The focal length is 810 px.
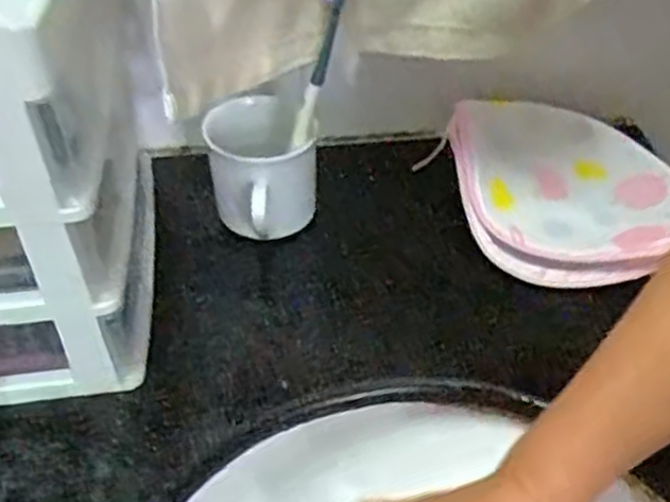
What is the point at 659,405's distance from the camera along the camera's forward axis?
398mm

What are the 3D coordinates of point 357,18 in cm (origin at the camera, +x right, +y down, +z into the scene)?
(1.5, -14.0, 50.8)

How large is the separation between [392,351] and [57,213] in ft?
0.76

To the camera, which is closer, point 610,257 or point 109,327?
point 109,327

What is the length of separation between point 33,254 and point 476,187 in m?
0.31

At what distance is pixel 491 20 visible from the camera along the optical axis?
0.48 m

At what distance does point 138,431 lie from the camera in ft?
1.58

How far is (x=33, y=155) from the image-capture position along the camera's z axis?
1.271ft

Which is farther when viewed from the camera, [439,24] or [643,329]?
[439,24]

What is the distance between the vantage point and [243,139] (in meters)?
0.62

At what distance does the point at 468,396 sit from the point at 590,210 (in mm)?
190

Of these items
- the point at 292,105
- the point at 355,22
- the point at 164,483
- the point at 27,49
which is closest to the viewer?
the point at 27,49

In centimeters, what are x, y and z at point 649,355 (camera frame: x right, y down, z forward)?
(16.2, 5.3, 40.2)

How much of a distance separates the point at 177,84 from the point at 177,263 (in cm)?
15.8

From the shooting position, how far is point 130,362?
1.599 ft

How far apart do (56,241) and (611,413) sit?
0.29 metres

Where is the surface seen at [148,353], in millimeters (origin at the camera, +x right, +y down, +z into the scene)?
(-115, 65, 509)

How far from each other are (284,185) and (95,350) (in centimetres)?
17.1

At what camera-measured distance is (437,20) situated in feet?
1.64

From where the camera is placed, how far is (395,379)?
508mm

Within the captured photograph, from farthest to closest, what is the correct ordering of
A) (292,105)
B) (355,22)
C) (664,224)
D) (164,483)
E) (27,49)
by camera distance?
(292,105), (664,224), (355,22), (164,483), (27,49)

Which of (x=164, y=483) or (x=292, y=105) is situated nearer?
(x=164, y=483)

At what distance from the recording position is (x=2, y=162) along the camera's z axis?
38.9cm
